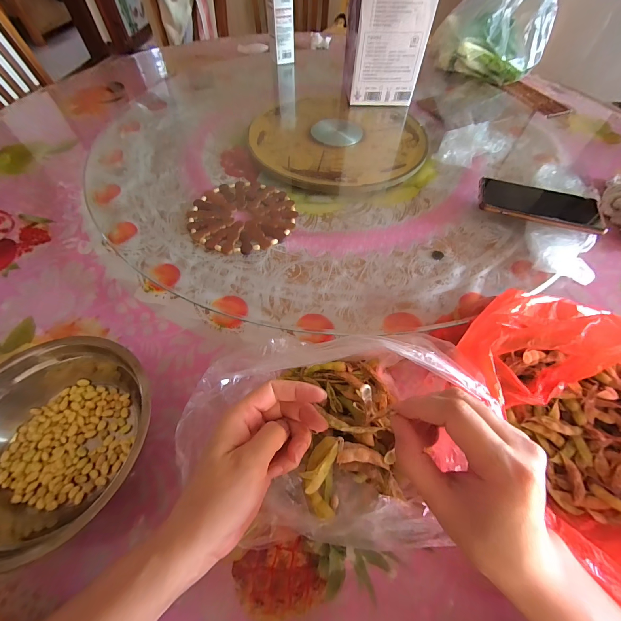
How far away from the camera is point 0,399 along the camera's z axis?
257mm

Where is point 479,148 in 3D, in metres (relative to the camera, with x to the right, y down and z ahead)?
(0.312, -0.299, 0.521)

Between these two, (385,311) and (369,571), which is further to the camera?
(385,311)

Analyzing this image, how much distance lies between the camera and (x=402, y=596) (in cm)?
22.1

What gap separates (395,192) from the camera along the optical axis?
454 millimetres

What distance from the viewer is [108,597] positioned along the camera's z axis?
0.159m

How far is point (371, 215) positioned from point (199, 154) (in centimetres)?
33.6

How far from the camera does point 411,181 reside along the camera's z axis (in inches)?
18.67

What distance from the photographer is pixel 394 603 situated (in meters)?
0.219

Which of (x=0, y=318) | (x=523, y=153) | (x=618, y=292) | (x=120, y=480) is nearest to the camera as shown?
(x=120, y=480)

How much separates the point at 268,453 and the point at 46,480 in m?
0.220

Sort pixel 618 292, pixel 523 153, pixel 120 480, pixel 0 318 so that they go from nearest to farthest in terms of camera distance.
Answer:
1. pixel 120 480
2. pixel 0 318
3. pixel 618 292
4. pixel 523 153

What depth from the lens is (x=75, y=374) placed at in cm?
29.1

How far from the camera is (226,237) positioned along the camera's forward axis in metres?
0.397

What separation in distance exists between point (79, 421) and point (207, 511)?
0.196 m

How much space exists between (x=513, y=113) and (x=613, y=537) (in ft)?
2.474

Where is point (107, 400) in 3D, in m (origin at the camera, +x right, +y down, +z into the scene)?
(-0.207, 0.092, 0.288)

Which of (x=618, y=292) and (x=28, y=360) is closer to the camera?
(x=28, y=360)

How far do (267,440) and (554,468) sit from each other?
0.891ft

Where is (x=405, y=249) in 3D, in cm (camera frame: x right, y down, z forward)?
(13.6, -8.8, 40.5)

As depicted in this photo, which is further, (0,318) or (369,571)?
(0,318)

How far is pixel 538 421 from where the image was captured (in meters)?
0.269

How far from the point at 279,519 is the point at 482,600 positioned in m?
0.170
